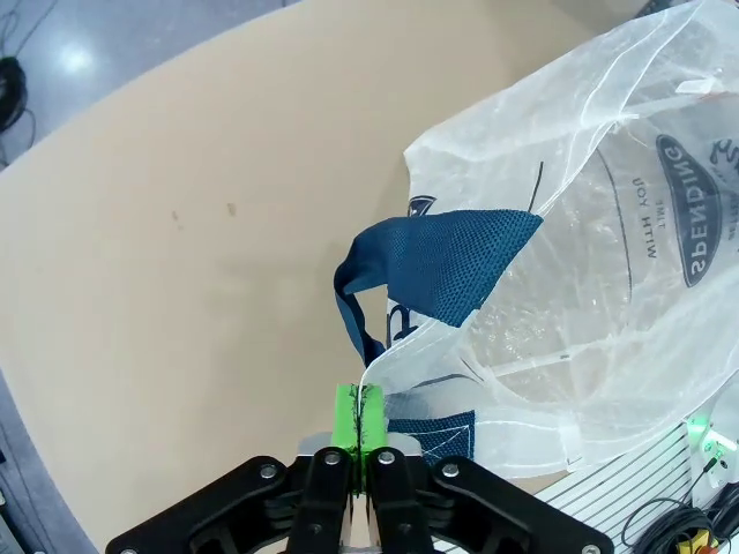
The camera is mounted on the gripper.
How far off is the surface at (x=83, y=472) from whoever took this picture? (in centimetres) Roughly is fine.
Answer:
about 38 cm
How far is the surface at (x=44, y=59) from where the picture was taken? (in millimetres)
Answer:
about 1165 mm
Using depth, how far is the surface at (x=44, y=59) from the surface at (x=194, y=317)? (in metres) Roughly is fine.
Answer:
about 1.71 m
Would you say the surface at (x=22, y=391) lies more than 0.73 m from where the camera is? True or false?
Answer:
false
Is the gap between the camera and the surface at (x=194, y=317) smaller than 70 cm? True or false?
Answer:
true
